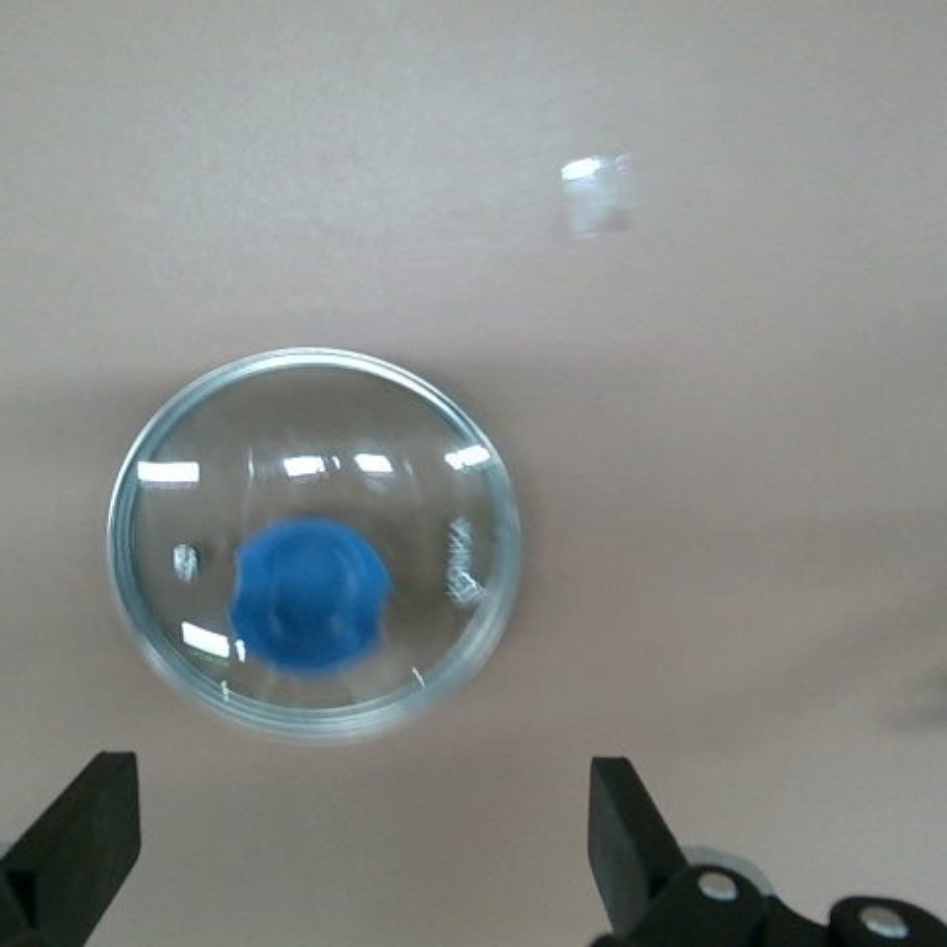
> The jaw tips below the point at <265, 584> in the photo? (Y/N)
Y.
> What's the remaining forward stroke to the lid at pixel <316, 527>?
Roughly 0.122 m.
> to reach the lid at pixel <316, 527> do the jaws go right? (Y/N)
N.
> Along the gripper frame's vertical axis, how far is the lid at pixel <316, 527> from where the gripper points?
Up: 0.035 m.
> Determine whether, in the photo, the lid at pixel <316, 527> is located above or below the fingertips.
Above.
